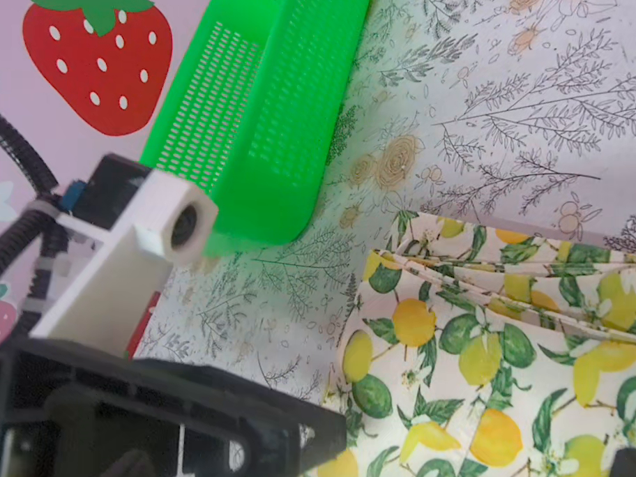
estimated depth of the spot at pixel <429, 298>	24.5cm
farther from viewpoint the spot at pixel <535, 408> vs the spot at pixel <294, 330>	the spot at pixel <294, 330>
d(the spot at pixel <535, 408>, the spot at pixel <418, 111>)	22.6cm
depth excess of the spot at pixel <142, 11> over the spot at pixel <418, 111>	31.8cm
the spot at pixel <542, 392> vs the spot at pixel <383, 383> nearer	the spot at pixel <542, 392>
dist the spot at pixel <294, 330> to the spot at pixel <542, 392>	21.7cm
